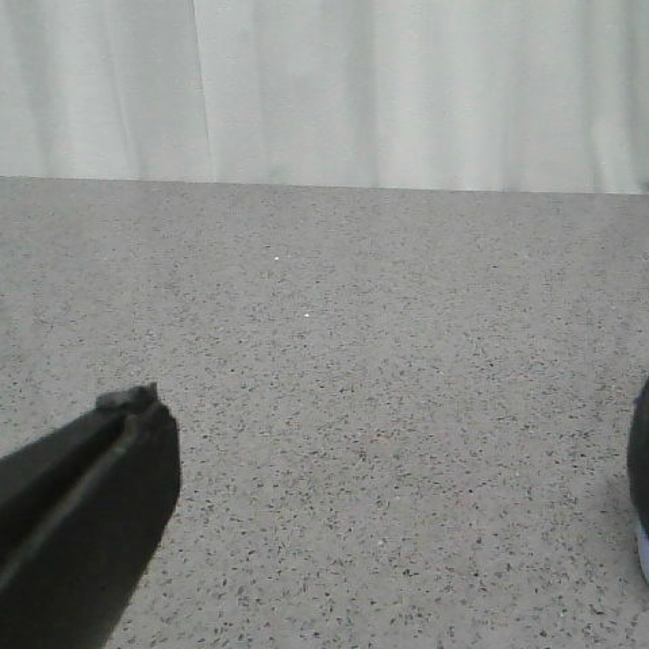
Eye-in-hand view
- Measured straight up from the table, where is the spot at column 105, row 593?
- 20.9 cm
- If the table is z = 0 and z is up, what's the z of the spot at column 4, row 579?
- 22.5 cm
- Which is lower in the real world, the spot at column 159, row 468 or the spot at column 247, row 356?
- The spot at column 247, row 356
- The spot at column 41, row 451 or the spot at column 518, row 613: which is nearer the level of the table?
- The spot at column 518, row 613
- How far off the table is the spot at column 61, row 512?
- 22.4 cm
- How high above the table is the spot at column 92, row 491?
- 22.2 cm
